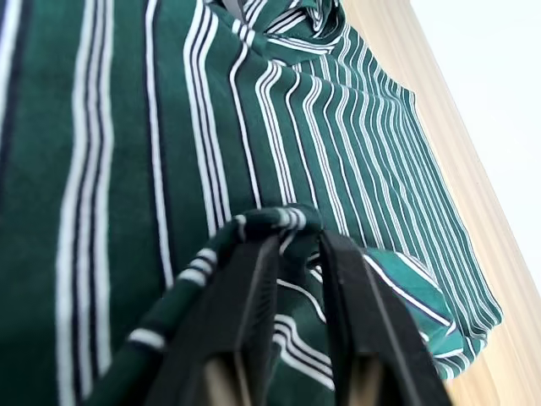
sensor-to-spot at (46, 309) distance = 7.1cm.
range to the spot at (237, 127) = 13.0cm.
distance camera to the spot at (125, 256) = 8.7cm.
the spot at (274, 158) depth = 14.0cm.
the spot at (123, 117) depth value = 9.8cm.
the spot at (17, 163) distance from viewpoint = 7.8cm.
